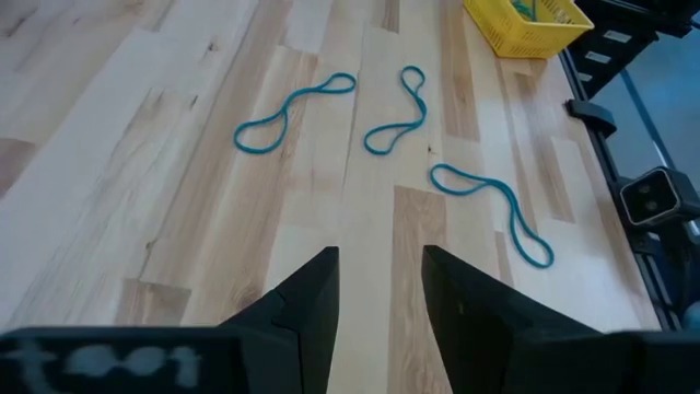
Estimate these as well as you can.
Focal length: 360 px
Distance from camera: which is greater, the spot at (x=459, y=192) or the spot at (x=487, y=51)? the spot at (x=487, y=51)
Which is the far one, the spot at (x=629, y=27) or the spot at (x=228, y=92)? the spot at (x=629, y=27)
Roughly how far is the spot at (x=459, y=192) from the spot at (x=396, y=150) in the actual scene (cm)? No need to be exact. roughly 7 centimeters
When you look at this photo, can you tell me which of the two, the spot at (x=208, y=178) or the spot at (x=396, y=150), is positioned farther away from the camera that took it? the spot at (x=396, y=150)
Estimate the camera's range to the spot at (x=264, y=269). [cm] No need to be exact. roughly 24 centimeters
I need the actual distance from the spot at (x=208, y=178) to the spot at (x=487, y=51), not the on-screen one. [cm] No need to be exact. roughly 38 centimeters
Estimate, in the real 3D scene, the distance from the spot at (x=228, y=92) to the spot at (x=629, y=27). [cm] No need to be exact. roughly 68 centimeters
